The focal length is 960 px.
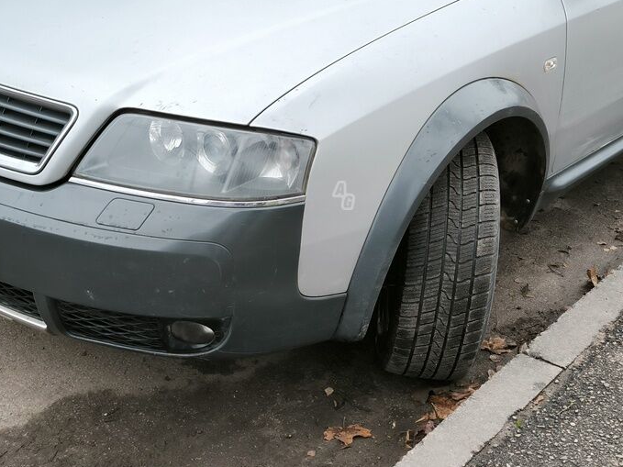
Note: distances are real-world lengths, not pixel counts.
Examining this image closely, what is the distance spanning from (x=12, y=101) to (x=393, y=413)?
53.7 inches

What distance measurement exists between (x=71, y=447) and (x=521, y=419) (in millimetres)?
1232

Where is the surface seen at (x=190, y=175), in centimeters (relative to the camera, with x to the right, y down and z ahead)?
(-27, -13, 216)

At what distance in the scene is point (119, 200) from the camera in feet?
7.10

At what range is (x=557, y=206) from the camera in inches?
165

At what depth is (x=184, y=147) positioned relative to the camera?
7.14ft

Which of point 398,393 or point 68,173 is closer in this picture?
point 68,173

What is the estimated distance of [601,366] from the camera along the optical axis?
2.94 meters

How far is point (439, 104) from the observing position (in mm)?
2473

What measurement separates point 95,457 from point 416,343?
0.91 meters

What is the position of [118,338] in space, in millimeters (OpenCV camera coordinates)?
(-467, 253, 2359)

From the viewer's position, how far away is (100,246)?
2.15 m

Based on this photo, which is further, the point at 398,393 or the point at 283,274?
the point at 398,393

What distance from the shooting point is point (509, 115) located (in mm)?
2696

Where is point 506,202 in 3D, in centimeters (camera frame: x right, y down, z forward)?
(65, -10, 316)

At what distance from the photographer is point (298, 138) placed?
7.12ft

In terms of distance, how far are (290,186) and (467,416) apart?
3.01 ft

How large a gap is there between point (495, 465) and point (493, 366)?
57 centimetres

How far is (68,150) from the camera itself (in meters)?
2.20

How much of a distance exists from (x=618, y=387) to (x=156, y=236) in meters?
1.51

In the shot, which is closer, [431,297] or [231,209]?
[231,209]
